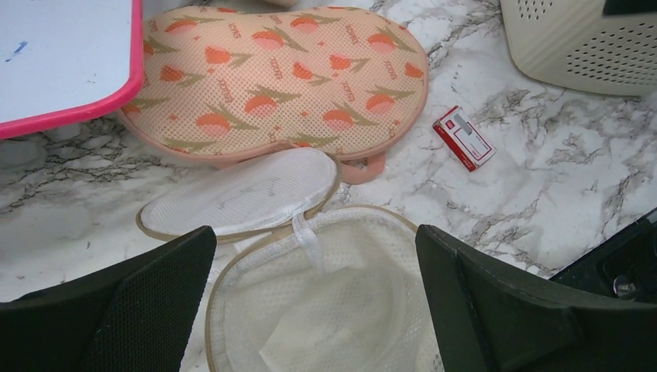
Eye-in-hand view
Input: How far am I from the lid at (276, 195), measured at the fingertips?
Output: approximately 9.8 cm
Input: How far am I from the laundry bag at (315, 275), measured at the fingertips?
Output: approximately 7.9 cm
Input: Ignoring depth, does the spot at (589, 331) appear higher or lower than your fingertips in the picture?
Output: lower
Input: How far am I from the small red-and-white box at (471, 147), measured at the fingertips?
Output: approximately 29.4 cm
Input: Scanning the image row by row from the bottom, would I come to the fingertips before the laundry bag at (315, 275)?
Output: no
